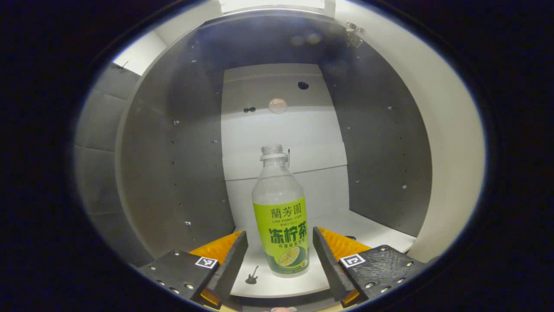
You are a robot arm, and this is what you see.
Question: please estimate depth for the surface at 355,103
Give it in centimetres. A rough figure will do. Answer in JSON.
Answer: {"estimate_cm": 25}

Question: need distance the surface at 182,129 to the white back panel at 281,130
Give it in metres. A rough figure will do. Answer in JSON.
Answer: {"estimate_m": 0.23}

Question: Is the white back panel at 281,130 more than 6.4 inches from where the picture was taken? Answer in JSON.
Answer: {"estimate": true}

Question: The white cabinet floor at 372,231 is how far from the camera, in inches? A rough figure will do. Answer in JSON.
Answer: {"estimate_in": 7}

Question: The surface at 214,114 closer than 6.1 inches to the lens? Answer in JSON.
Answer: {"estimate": false}

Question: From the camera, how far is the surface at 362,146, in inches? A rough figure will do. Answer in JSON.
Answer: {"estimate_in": 10}

